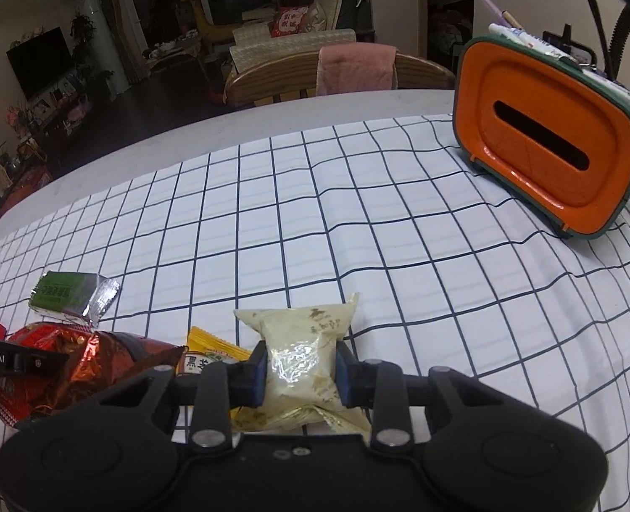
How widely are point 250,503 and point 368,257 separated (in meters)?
0.21

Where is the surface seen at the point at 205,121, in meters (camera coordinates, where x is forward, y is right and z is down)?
(0.431, -0.166, -0.210)

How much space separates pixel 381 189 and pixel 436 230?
0.07 metres

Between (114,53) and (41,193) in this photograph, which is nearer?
(41,193)

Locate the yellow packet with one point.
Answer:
[208, 354]

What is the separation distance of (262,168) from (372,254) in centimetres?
16.2

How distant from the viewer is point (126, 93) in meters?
3.22

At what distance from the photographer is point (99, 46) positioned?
274.5cm

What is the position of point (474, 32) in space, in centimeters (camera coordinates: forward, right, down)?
(70.6, 50.9, -71.2)

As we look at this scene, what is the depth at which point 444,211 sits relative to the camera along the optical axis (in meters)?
0.26

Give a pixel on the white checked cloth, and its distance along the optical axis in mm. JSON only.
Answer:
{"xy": [351, 224], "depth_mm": 258}

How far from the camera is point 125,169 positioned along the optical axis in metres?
0.38

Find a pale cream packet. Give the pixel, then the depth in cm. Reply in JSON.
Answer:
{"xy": [298, 350], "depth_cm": 13.1}

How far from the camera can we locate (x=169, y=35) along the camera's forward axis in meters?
3.26

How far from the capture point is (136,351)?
0.498 ft

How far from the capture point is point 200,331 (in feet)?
0.62

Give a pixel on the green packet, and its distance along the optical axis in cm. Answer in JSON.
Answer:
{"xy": [73, 296], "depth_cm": 21.9}

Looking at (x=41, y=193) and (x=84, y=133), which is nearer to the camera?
(x=41, y=193)

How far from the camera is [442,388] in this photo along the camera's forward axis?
76 millimetres

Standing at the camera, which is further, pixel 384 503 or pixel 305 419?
pixel 305 419

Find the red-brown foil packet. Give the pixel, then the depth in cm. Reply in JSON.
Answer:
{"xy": [99, 359], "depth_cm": 13.8}

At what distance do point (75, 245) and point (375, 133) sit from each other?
14.88 inches
